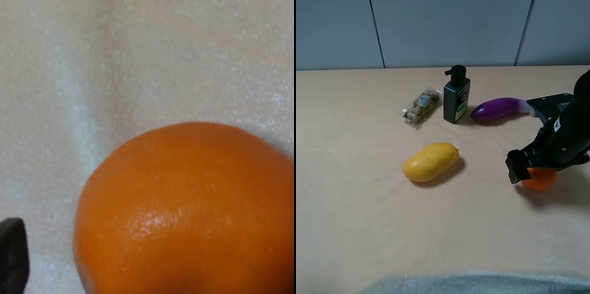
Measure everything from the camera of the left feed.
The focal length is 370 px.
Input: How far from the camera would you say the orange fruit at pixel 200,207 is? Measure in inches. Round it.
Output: About 4 in
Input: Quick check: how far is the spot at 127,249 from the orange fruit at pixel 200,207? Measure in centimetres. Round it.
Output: About 2 cm
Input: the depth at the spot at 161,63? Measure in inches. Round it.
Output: About 6 in
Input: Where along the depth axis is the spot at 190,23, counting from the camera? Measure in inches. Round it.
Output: About 5 in
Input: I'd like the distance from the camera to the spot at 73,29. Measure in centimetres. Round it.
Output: About 14 cm
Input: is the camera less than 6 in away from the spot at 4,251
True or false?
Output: True
